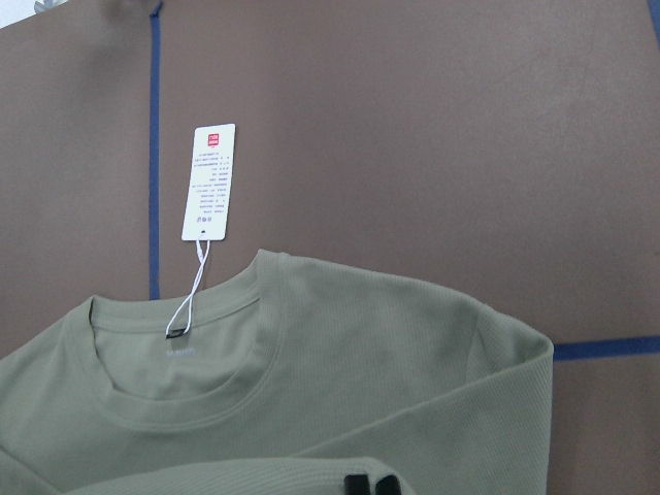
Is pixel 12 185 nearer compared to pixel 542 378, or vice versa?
pixel 542 378

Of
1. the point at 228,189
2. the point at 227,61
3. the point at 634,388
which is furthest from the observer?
the point at 227,61

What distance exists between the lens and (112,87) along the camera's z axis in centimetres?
45.8

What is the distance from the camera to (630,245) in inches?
11.49

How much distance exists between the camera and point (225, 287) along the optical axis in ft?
1.218

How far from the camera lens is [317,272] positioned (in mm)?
349

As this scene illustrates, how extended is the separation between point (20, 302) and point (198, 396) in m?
0.211

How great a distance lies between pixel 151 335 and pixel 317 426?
0.156 metres

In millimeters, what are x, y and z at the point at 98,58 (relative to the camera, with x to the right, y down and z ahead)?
(-231, -187, 473)

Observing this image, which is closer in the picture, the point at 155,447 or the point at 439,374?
the point at 439,374

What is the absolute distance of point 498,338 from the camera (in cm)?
30.2

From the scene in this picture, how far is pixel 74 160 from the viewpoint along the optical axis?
1.487 feet

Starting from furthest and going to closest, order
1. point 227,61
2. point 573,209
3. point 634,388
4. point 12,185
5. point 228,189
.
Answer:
point 12,185 → point 227,61 → point 228,189 → point 573,209 → point 634,388

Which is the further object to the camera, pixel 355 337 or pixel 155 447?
pixel 155 447

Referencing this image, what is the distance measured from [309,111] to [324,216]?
8.9 cm

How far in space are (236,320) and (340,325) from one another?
83 millimetres

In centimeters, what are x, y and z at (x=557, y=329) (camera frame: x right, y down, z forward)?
(14.0, 5.2, 29.5)

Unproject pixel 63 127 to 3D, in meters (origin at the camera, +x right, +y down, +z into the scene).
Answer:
(-0.263, -0.117, 0.468)

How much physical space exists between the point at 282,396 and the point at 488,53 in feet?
0.946

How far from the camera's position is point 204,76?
1.394 feet

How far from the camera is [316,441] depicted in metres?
0.322

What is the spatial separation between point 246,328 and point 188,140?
0.575 ft

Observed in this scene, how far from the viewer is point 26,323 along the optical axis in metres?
0.428
